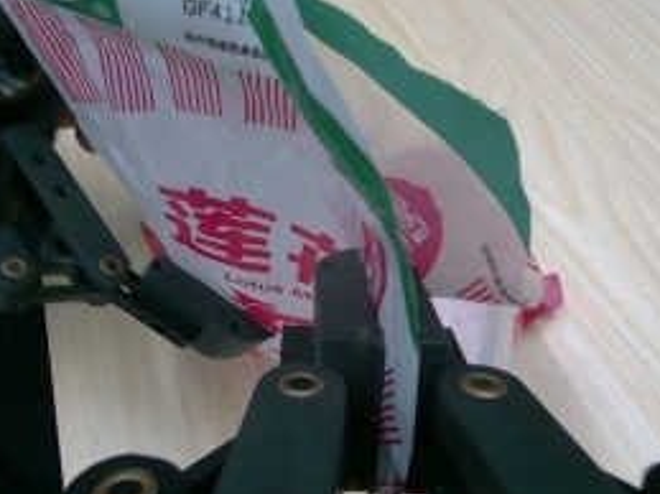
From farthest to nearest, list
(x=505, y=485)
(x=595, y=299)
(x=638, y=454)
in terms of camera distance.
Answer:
(x=595, y=299) > (x=638, y=454) > (x=505, y=485)

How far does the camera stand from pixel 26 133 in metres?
0.138

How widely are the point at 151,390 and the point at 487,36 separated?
0.842 feet

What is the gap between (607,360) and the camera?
211 mm

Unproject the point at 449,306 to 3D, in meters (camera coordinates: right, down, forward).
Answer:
(0.032, 0.016, 0.151)

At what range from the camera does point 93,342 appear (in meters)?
0.230

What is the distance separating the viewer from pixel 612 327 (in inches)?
8.59

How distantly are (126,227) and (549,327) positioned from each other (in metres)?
0.194

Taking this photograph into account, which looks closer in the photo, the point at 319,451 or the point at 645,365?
the point at 319,451

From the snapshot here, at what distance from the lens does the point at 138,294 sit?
0.491 feet

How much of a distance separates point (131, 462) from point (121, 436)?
6.50 inches

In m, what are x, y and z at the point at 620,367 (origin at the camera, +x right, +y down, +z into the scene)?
(0.109, 0.046, 0.209)

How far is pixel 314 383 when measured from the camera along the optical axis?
0.075 m

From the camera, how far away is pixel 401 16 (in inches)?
13.04

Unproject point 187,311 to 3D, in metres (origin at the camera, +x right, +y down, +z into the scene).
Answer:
(-0.040, 0.018, 0.155)

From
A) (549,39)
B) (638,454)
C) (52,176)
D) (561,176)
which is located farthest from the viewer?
(549,39)

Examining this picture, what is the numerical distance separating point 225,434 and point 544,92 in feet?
0.745

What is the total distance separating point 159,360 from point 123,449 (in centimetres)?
3.7

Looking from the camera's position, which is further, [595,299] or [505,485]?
[595,299]

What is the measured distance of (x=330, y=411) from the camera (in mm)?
68

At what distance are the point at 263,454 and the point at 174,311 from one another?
0.101 meters

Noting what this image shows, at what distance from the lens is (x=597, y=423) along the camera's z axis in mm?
199

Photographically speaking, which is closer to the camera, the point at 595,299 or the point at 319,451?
the point at 319,451
